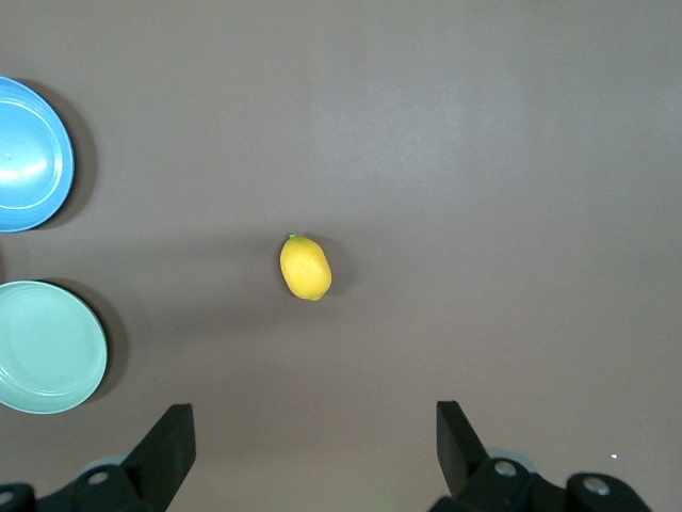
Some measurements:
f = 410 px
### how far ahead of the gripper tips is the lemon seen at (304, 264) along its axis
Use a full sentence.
Depth-wise, along the approach, the lemon seen at (304, 264) lies in front of the fingers by 36.2 cm.

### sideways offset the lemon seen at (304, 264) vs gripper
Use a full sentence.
The left/right displacement of the lemon seen at (304, 264) relative to the tool tip is 3.5 cm to the left.

